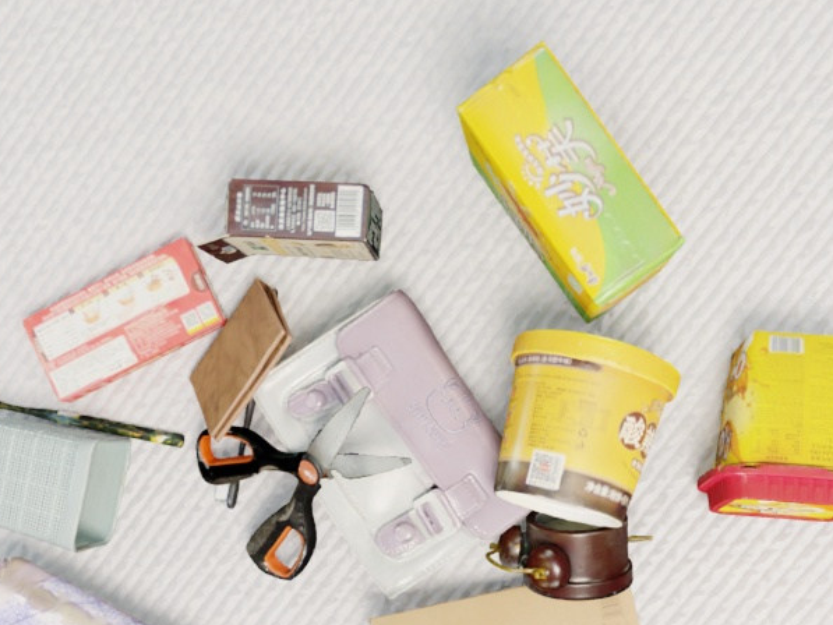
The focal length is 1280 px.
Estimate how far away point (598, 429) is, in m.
0.843
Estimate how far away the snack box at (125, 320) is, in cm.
103.4
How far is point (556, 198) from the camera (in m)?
0.852
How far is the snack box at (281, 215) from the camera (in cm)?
96.5
